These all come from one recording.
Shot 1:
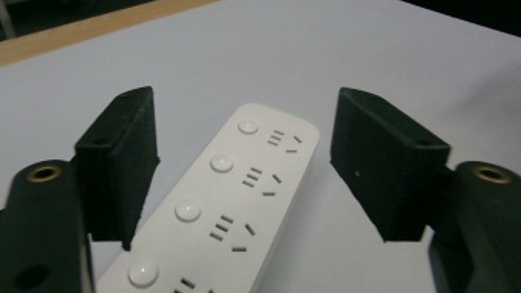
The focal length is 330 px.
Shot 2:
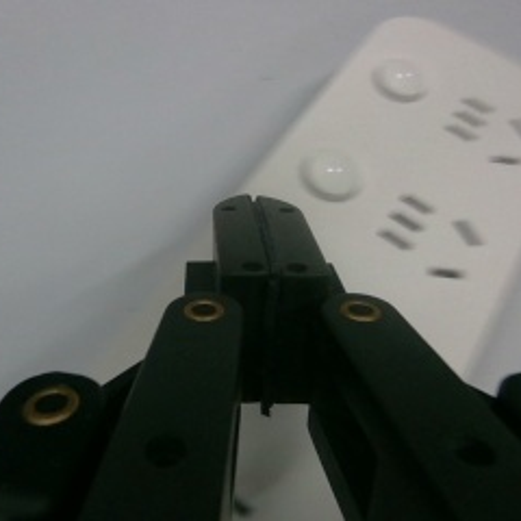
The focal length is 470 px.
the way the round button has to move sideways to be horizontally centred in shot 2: left.
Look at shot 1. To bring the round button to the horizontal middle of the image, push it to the right.
